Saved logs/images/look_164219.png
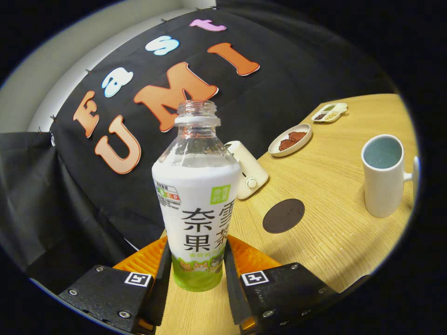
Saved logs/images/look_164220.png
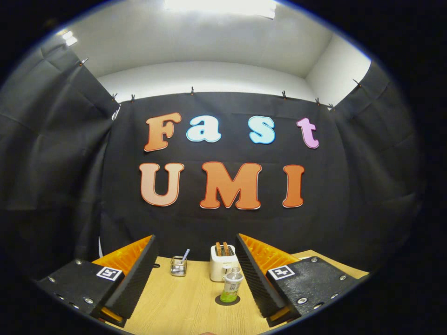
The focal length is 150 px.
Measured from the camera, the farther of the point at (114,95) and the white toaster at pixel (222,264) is the point at (114,95).
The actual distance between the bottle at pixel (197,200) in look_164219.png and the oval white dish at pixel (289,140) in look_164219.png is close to 23.8 inches.
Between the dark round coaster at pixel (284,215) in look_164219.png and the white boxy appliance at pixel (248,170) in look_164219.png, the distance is 6.8 inches.
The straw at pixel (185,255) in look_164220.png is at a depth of 24.8 inches.
